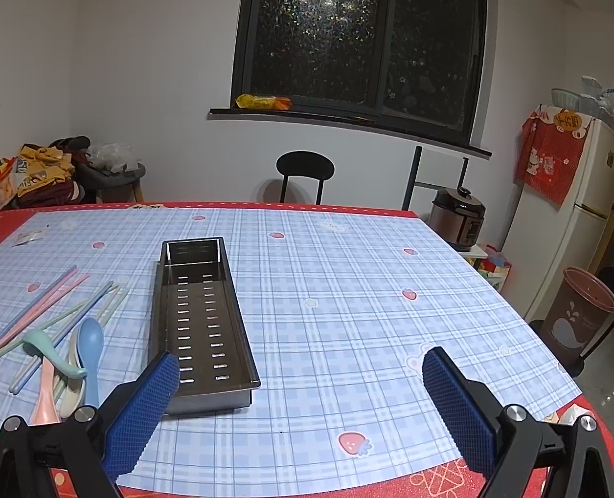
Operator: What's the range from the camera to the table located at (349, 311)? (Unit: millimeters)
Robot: 398
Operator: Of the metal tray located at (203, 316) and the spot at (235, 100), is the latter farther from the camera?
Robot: Yep.
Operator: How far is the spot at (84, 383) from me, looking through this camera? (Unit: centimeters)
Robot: 20.8
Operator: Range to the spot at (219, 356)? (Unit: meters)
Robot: 0.303
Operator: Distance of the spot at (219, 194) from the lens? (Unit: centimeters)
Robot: 140.2
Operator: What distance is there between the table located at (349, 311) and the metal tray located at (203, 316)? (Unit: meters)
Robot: 0.191
